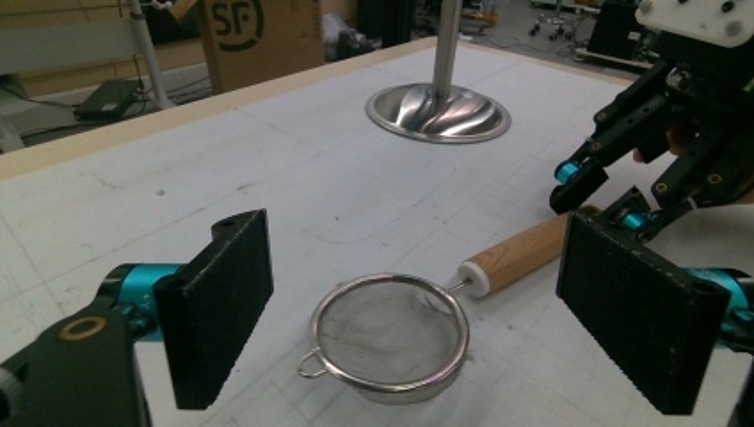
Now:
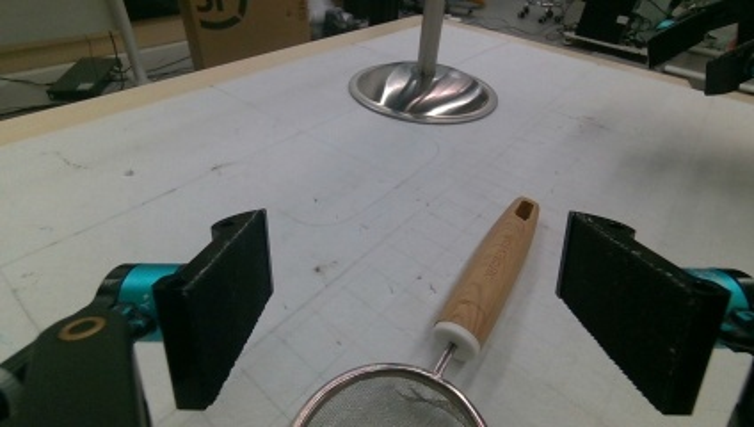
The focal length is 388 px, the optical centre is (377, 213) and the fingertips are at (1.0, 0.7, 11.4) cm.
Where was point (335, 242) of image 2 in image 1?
[356, 259]
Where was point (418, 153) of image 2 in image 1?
[435, 173]
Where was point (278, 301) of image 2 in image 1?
[303, 315]
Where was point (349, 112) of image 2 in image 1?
[367, 133]
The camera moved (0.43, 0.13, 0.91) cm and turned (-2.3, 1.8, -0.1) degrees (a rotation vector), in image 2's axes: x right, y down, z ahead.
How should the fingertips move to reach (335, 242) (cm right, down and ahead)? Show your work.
Same point in image 1: (356, 259)
Lens distortion: small
With the camera's turn undone = (356, 259) rotated by (2.3, -1.8, 0.1) degrees = (344, 243)
Disparity in x = 344 − 335 = 9 px, too small to triangulate
Depth ≈ 21.7 cm
Right of the camera = (x − centre x) × depth ÷ focal length = (335 − 377) × 21.7 ÷ 388 = -2.3 cm
Down from the camera = (y − centre y) × depth ÷ focal length = (242 − 213) × 21.7 ÷ 388 = 1.6 cm
From the fingertips = (right, down, depth) − fingertips = (-2.3, 1.6, 21.7) − (1.0, 0.7, 11.4) = (-3.3, 0.9, 10.3) cm
Would the fingertips close on that exact spot? no
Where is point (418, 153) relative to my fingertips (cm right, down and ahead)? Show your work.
Same point in image 1: (435, 173)
Lens distortion: small
With the camera's turn undone = (435, 173) rotated by (2.3, -1.8, 0.1) degrees = (423, 157)
Disparity in x = 423 − 418 = 5 px, too small to triangulate
Depth ≈ 29.7 cm
Right of the camera = (x − centre x) × depth ÷ focal length = (418 − 377) × 29.7 ÷ 388 = 3.1 cm
Down from the camera = (y − centre y) × depth ÷ focal length = (153 − 213) × 29.7 ÷ 388 = -4.6 cm
From the fingertips = (right, down, depth) − fingertips = (3.1, -4.6, 29.7) − (1.0, 0.7, 11.4) = (2.1, -5.3, 18.3) cm
Would the fingertips close on that exact spot? no
